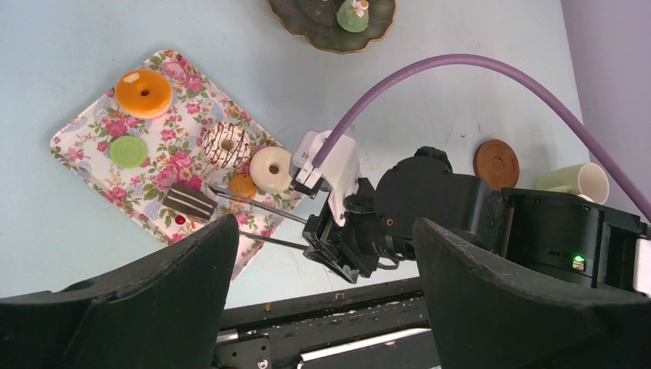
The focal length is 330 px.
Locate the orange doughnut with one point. (143, 94)
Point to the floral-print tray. (84, 145)
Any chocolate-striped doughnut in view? yes
